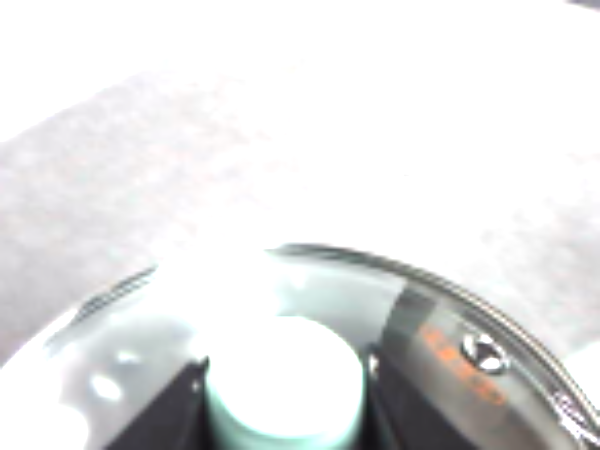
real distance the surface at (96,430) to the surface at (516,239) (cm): 32
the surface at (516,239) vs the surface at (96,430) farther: surface at (516,239)
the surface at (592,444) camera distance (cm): 16
